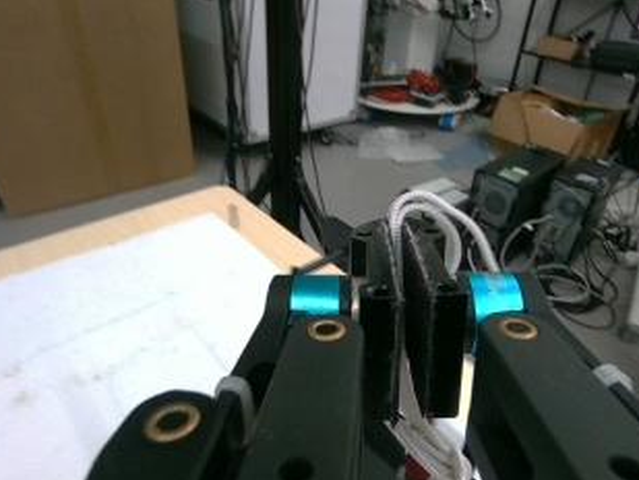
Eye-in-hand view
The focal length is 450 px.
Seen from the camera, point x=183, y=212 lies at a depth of 25.3 inches.
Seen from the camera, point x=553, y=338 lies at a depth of 2.5 inches.
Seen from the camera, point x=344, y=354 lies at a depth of 2.5 inches.
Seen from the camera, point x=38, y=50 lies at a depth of 61.9 inches.
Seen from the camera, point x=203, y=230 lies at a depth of 23.2 inches.
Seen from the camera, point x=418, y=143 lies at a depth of 101.7 inches.
